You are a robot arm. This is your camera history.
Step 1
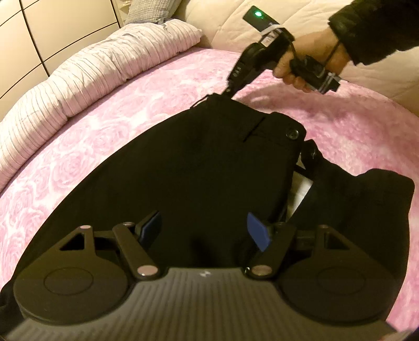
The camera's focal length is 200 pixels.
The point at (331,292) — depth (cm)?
4.3 centimeters
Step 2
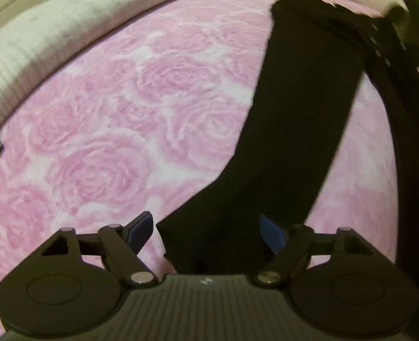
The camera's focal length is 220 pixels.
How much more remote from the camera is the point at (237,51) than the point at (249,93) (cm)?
6.1 centimeters
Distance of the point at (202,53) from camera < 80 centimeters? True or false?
true
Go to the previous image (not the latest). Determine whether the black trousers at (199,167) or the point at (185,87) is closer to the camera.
the black trousers at (199,167)
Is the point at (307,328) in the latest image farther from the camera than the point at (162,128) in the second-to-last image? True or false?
false
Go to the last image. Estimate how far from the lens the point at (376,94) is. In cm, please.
30.0 centimeters
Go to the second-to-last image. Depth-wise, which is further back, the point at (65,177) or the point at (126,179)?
the point at (65,177)
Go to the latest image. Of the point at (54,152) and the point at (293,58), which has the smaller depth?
the point at (54,152)
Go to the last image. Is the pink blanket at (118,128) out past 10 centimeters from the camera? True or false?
true
